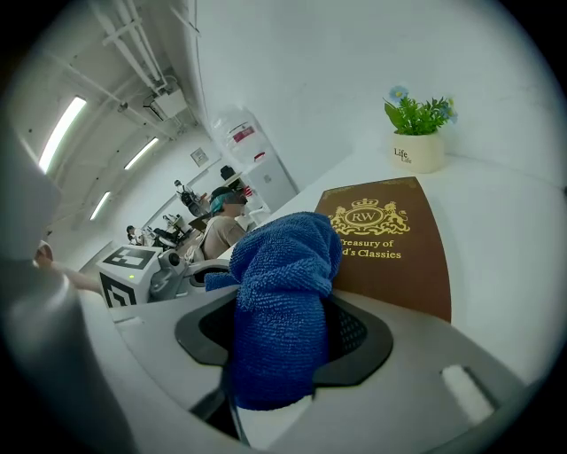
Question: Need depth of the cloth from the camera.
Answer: 6.8 cm.

